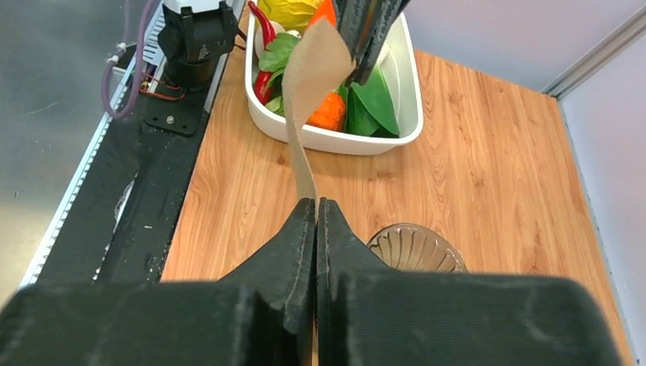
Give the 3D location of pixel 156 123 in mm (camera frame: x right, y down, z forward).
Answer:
(-226, -81, 549)

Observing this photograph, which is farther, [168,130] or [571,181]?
[571,181]

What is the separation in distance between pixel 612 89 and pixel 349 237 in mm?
933

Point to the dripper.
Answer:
(417,246)

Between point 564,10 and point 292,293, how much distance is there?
92.2 cm

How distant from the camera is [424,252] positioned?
15.40 inches

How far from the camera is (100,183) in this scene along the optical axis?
0.491 metres

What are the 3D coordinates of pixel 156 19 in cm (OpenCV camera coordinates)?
(-26.6, -26.0, 63.3)

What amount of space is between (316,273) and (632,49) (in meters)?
0.969

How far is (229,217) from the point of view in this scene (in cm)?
53.2

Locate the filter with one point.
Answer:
[312,70]

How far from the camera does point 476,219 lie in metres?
0.673

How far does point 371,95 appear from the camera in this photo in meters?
0.603

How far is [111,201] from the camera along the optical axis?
0.485 m

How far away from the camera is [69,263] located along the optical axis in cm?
44.1

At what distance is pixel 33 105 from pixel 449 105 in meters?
0.672

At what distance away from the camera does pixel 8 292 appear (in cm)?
41.2

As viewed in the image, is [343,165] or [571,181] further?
[571,181]

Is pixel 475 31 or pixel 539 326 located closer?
pixel 539 326
